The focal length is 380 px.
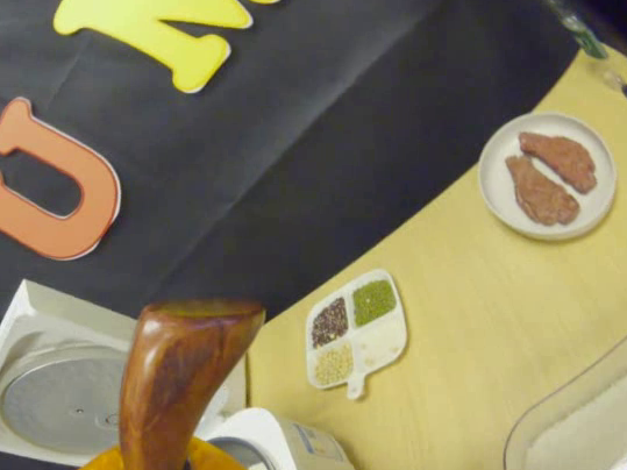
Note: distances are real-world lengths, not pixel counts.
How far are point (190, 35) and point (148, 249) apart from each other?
1.388ft

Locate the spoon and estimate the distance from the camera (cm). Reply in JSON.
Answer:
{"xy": [178, 375], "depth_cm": 7.7}

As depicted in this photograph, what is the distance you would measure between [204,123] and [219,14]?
213mm

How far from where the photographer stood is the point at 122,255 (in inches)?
23.03

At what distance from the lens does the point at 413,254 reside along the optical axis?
1.819 ft

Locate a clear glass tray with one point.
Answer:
(603, 446)

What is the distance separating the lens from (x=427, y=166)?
2.092 feet

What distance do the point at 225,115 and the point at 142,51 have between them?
0.582 ft

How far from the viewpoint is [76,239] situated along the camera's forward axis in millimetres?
554

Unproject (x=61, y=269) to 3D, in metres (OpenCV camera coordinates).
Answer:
(-0.450, 0.062, 0.556)

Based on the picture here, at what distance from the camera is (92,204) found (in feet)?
1.796

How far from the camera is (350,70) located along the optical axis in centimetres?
54.1

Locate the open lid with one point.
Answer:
[55,394]

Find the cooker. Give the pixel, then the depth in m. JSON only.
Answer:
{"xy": [307, 462], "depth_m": 0.270}

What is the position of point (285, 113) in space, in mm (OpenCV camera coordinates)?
(-28, -216, 568)

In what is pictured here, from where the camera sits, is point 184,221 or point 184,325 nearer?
point 184,325

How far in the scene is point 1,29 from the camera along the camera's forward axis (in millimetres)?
377

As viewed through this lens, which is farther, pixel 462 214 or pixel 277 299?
pixel 277 299

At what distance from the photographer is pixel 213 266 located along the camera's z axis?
0.640 m

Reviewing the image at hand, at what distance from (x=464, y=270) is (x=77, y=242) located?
2.047ft

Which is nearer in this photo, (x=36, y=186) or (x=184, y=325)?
(x=184, y=325)
